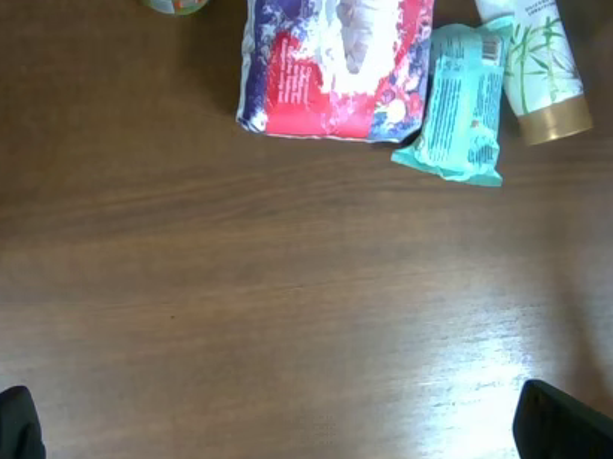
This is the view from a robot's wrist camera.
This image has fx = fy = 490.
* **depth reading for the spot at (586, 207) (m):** 0.439
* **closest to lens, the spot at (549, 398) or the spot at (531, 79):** spot at (549, 398)
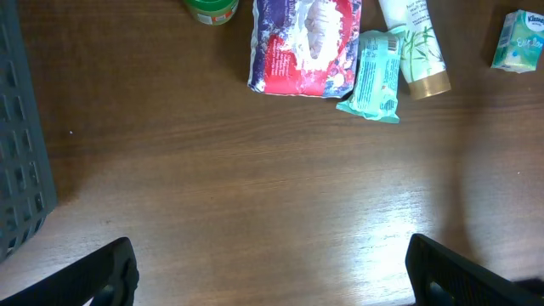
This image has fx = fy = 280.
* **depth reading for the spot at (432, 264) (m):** 0.081
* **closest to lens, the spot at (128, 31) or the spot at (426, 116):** spot at (128, 31)
